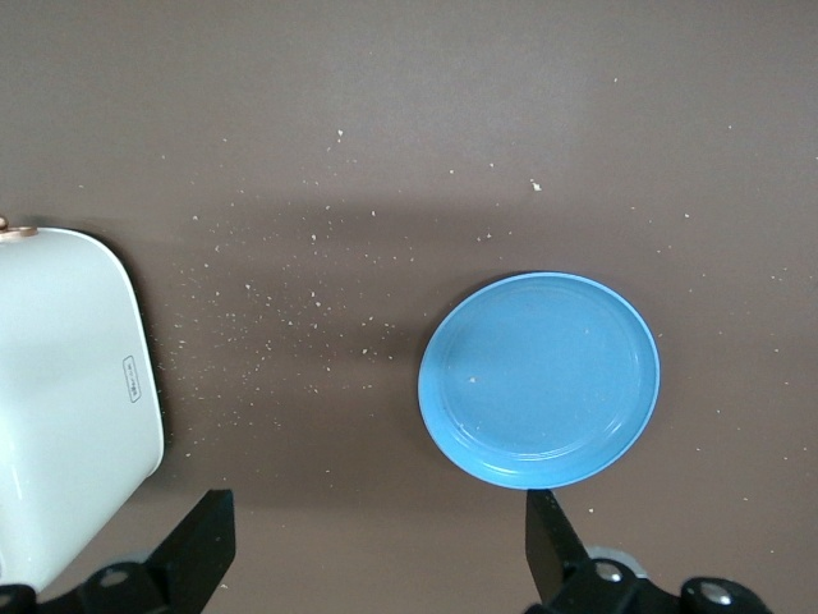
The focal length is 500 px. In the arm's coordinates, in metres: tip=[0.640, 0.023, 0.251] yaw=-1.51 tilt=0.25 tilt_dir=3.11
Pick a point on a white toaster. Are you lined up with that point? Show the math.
White toaster: pixel (64, 398)
Going straight down, the gripper lands at: (407, 284)
Offset right in the image ≈ -0.218 m
Offset up in the image ≈ -0.039 m
Image right, in the arm's axes = (cos(yaw), sin(yaw)) = (cos(-1.51), sin(-1.51)) = (0.061, -0.998)
Image up, in the arm's axes = (-sin(yaw), cos(yaw)) = (0.998, 0.061)
Move = offset right × image right + offset up × image up = -0.218 × (0.061, -0.998) + (-0.039) × (0.998, 0.061) = (-0.052, 0.215) m
Goal = tip + move = (0.640, 0.023) + (-0.052, 0.215) = (0.588, 0.238) m
Distance to move = √((-0.052)² + 0.215²) = 0.221 m
Lined up (within 0.02 m)? 0.221 ≥ 0.02, so no
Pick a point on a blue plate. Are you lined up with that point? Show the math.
Blue plate: pixel (538, 379)
Going straight down, the gripper lands at: (407, 284)
Offset right in the image ≈ 0.111 m
Offset up in the image ≈ -0.083 m
Image right, in the arm's axes = (cos(yaw), sin(yaw)) = (cos(-1.51), sin(-1.51)) = (0.061, -0.998)
Image up, in the arm's axes = (-sin(yaw), cos(yaw)) = (0.998, 0.061)
Move = offset right × image right + offset up × image up = 0.111 × (0.061, -0.998) + (-0.083) × (0.998, 0.061) = (-0.076, -0.116) m
Goal = tip + move = (0.640, 0.023) + (-0.076, -0.116) = (0.564, -0.093) m
Distance to move = √((-0.076)² + (-0.116)²) = 0.139 m
Lined up (within 0.02 m)? 0.139 ≥ 0.02, so no
